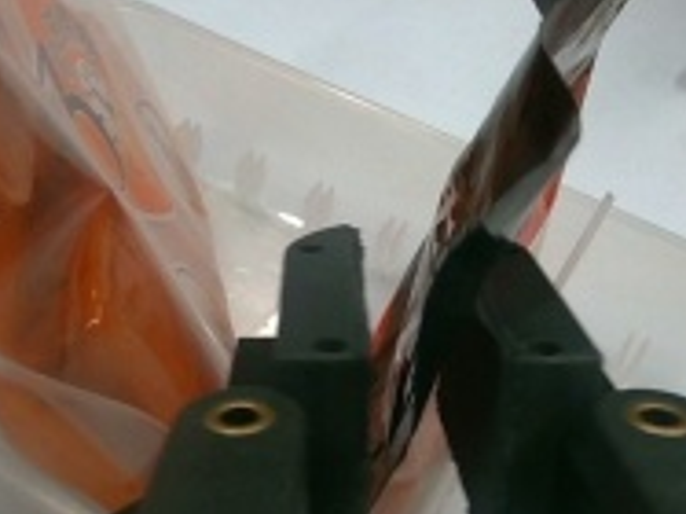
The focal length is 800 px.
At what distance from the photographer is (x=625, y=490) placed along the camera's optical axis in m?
0.067

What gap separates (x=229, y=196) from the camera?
0.854 feet

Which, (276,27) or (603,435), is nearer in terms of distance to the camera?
(603,435)

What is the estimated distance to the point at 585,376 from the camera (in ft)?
0.262

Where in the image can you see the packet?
[522, 115]

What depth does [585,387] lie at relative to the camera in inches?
3.15

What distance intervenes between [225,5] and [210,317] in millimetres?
211

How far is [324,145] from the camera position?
23.1 cm

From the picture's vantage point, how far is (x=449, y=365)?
0.326ft

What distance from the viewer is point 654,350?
21.3cm

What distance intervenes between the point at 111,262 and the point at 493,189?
63mm

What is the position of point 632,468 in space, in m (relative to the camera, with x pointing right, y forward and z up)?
(0.025, 0.067, -0.018)

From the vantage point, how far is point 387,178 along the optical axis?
0.226 m

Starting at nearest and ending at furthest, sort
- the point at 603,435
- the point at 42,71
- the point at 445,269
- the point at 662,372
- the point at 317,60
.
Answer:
the point at 603,435, the point at 445,269, the point at 42,71, the point at 662,372, the point at 317,60

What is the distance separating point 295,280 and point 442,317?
1.9 centimetres

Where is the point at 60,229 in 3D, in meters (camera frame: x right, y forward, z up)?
(-0.041, 0.116, 0.004)

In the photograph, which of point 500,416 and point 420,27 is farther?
point 420,27
